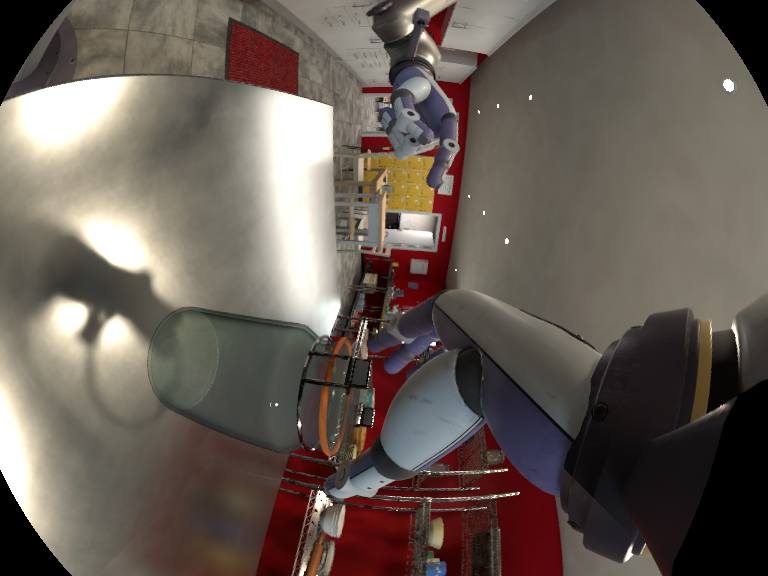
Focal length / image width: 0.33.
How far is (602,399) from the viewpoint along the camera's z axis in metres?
0.034

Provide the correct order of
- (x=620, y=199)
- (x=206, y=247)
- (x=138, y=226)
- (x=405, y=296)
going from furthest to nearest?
(x=405, y=296)
(x=620, y=199)
(x=206, y=247)
(x=138, y=226)

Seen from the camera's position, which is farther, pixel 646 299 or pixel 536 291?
pixel 536 291

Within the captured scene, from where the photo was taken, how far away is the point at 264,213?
1.017 feet

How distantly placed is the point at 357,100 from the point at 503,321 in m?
5.891

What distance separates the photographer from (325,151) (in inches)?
20.08

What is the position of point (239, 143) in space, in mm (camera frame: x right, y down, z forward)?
(-162, -162, 223)

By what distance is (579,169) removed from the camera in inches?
54.52

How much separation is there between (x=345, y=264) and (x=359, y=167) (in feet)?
7.431

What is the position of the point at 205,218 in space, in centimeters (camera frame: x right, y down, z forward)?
(-17.1, -6.7, 19.8)

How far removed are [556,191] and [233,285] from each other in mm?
2383

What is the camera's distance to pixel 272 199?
12.80 inches

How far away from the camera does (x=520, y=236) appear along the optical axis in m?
2.530

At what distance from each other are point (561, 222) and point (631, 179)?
84.0 cm

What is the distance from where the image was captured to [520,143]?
2.371 metres

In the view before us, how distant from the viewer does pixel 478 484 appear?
4.360 ft

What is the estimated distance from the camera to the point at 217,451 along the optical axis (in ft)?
0.683

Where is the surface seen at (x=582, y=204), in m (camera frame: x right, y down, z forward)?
(1.448, -0.609, 1.406)

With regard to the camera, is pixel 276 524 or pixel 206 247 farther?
pixel 276 524

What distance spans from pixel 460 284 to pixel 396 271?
231.5 centimetres

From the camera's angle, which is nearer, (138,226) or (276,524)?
(138,226)

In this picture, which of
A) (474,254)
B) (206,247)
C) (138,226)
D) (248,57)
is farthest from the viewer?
(474,254)

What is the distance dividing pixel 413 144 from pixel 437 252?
6762mm
